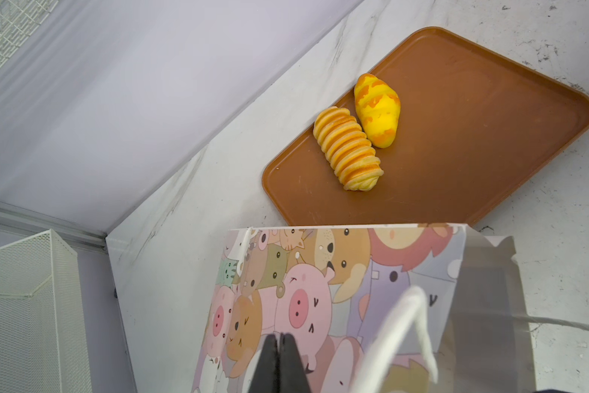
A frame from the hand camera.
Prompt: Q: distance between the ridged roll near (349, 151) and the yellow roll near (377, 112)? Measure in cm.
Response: 7.0

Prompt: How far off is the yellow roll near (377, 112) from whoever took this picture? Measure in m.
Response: 0.375

